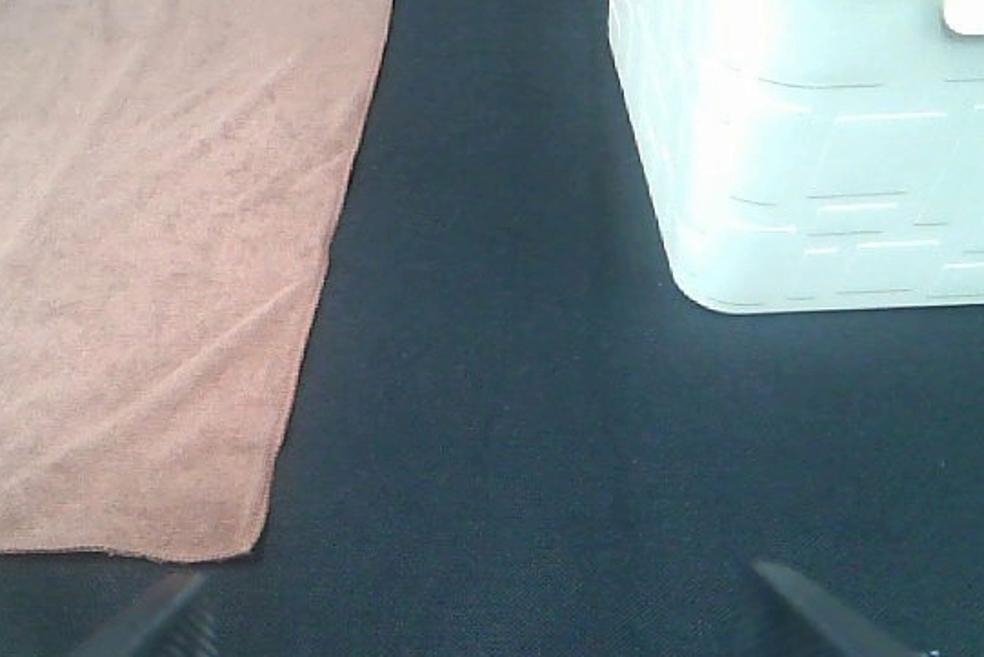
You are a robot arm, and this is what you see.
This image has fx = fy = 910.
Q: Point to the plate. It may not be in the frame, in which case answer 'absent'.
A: absent
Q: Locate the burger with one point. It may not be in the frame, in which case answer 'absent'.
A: absent
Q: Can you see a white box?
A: Yes
